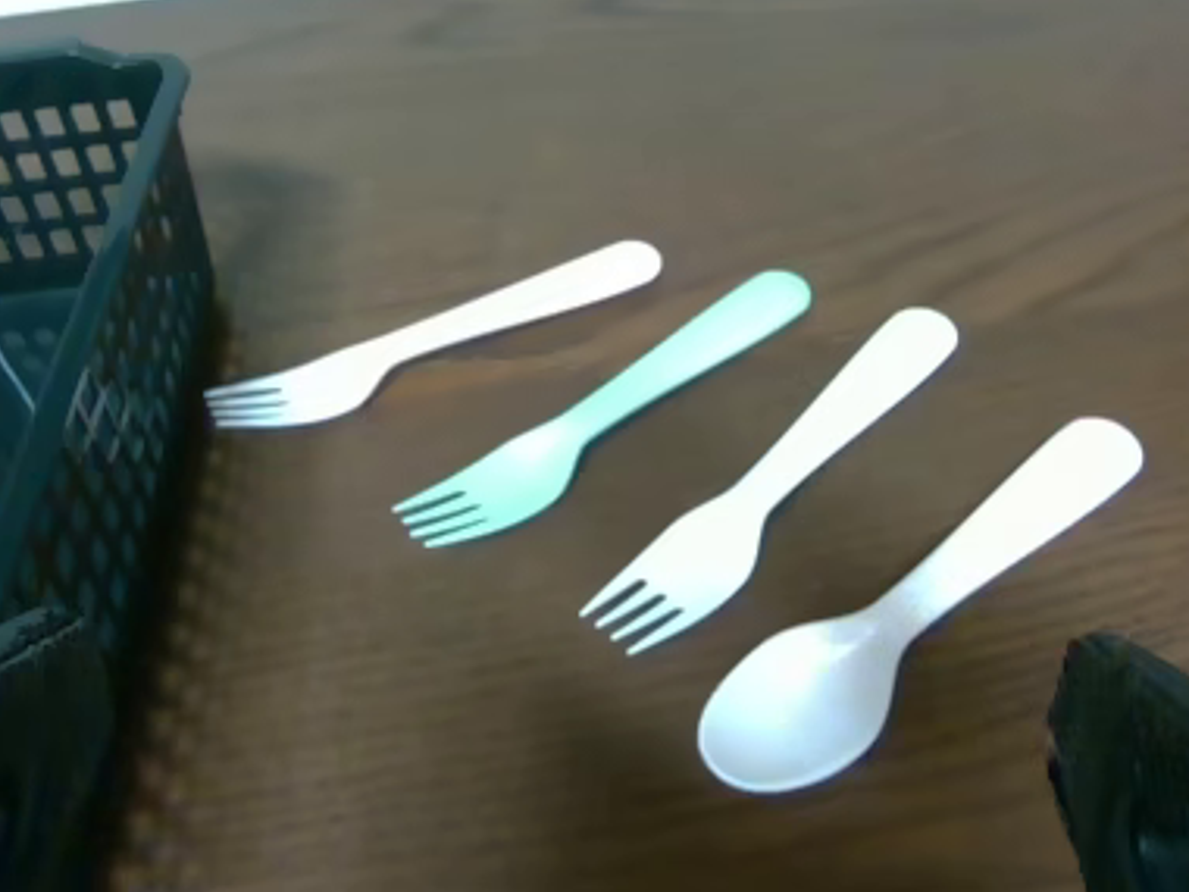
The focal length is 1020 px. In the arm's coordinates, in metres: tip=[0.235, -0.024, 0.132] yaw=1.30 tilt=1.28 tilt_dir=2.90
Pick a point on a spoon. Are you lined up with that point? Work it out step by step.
Spoon: pixel (908, 618)
Where the gripper would land, going straight down: below the image
Error right in the image ≈ 0.069 m
Error up in the image ≈ 0.096 m
Image right, in the arm's axes = (cos(yaw), sin(yaw)) = (cos(1.30), sin(1.30)) = (0.267, 0.964)
Image up, in the arm's axes = (-sin(yaw), cos(yaw)) = (-0.964, 0.267)
Move = error right × image right + error up × image up = 0.069 × (0.267, 0.964) + 0.096 × (-0.964, 0.267) = (-0.074, 0.092) m
New position = tip + move = (0.235, -0.024) + (-0.074, 0.092) = (0.161, 0.068) m
Length of the move = √((-0.074)² + 0.092²) = 0.118 m
Lined up (within 0.02 m)? 0.118 ≥ 0.02, so no
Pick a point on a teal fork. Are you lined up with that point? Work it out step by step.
Teal fork: pixel (611, 414)
Where the gripper would land, going straight down: below the image
Error right in the image ≈ -0.004 m
Error up in the image ≈ 0.170 m
Image right, in the arm's axes = (cos(yaw), sin(yaw)) = (cos(1.30), sin(1.30)) = (0.267, 0.964)
Image up, in the arm's axes = (-sin(yaw), cos(yaw)) = (-0.964, 0.267)
Move = error right × image right + error up × image up = -0.004 × (0.267, 0.964) + 0.170 × (-0.964, 0.267) = (-0.165, 0.042) m
New position = tip + move = (0.235, -0.024) + (-0.165, 0.042) = (0.070, 0.018) m
Length of the move = √((-0.165)² + 0.042²) = 0.170 m
Lined up (within 0.02 m)? 0.170 ≥ 0.02, so no
